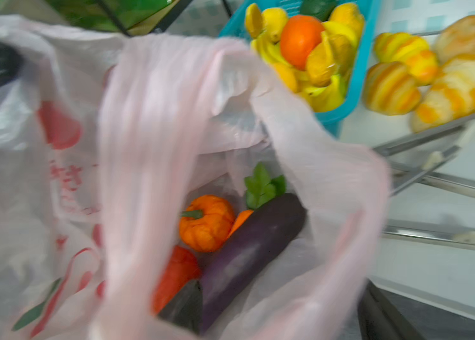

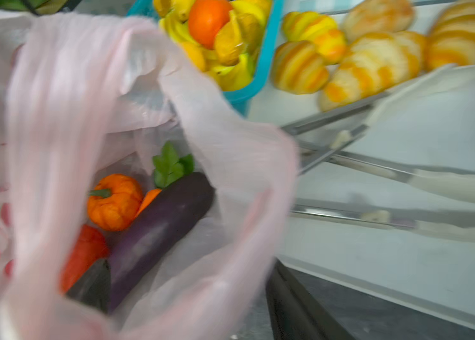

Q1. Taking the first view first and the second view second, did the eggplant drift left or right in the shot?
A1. left

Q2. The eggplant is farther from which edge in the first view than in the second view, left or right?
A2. left

